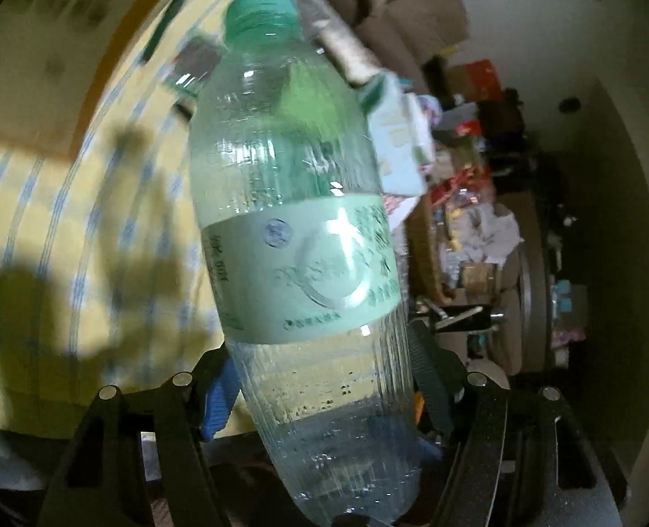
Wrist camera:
The additional distance from the camera to the point at (119, 176), beyond the point at (314, 334), is 81 mm.
The additional distance from the camera to the point at (548, 128), beyond the point at (391, 440), is 2051 mm.
The additional distance from the camera to the point at (392, 50), beyond the point at (409, 374), is 910 mm.
The segment joining the point at (392, 50) and the point at (441, 359) has a length of 1417 mm.
Measured from the camera, the point at (441, 359) is 84 mm away.
